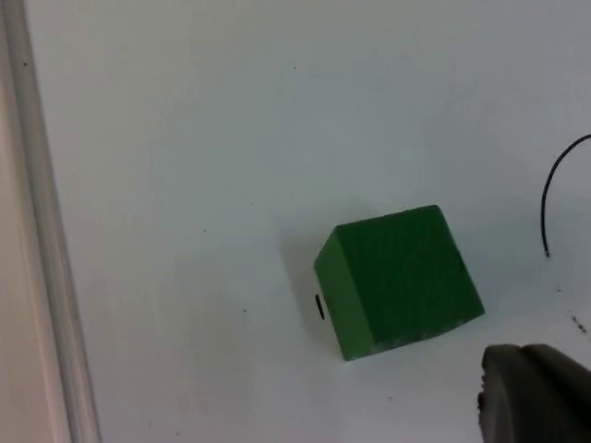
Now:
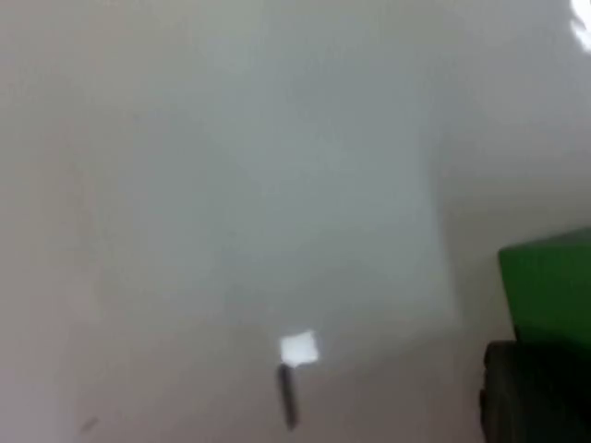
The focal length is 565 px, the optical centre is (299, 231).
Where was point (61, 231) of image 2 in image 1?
[236, 249]
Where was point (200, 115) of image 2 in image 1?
[288, 205]
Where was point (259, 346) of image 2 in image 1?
[314, 296]
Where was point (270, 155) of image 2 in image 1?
[317, 219]
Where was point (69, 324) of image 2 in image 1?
[239, 283]
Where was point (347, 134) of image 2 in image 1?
[352, 210]
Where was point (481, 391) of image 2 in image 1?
on the gripper
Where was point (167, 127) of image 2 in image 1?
[275, 210]
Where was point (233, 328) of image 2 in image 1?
[303, 288]
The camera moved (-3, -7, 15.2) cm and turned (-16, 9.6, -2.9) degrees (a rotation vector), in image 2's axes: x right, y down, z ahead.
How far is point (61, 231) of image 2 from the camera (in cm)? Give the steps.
In image 1: (236, 249)
Lens distortion: small
Corrected for the turn = (236, 249) rotated by (16, -9.6, 2.9) degrees = (136, 80)
Disparity in y = 80 - 231 = -151 px
Pixels from centre = 80 - 231 = -151 px
Depth = (focal length * move down - pixels from centre * move ahead) / disparity = (565 * (-7) - (-151) * 15.2) / (-151) = (-3955 - (-2295.2)) / (-151) = -1659.8 / (-151) = 11.0 cm
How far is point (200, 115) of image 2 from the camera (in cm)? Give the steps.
In image 1: (288, 205)
Lens distortion: small
Corrected for the turn = (288, 205) rotated by (16, -9.6, 2.9) degrees = (194, 35)
Disparity in y = 35 - 115 = -80 px
Pixels from centre = 35 - 231 = -196 px
Depth = (focal length * move down - pixels from centre * move ahead) / disparity = (565 * (-7) - (-196) * 15.2) / (-80) = (-3955 - (-2979.2)) / (-80) = -975.8 / (-80) = 12.2 cm
